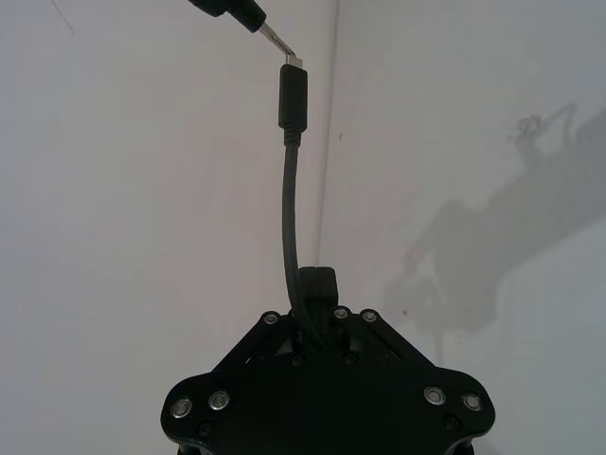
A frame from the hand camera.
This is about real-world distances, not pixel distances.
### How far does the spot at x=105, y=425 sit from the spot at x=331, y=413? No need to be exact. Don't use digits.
Thirty-eight centimetres

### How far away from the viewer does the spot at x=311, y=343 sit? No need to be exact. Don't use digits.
Fourteen centimetres

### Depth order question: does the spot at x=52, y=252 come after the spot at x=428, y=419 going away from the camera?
Yes

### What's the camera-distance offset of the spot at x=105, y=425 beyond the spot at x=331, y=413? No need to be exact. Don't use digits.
Twenty-eight centimetres

